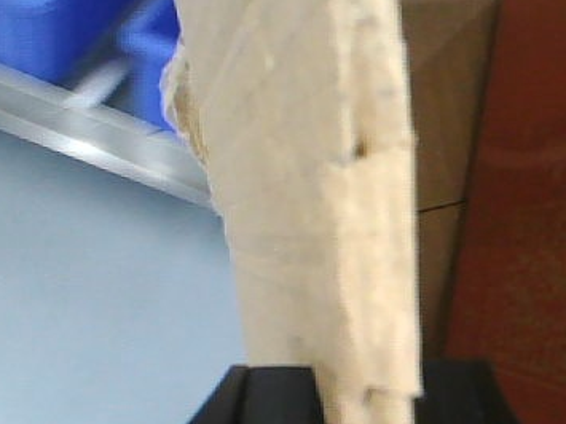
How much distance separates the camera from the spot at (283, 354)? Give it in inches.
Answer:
Approximately 4.7 inches.
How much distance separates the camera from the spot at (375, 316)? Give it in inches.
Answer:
Approximately 3.2 inches.
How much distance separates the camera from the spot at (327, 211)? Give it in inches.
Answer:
Approximately 3.4 inches.
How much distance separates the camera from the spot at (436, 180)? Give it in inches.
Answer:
Approximately 11.1 inches.
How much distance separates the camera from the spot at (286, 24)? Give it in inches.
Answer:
Approximately 3.8 inches.
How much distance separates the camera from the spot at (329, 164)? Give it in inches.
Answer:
Approximately 3.4 inches.
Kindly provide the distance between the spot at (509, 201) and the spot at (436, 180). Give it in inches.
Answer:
Approximately 1.4 inches.
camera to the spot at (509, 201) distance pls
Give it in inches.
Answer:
Approximately 10.0 inches.
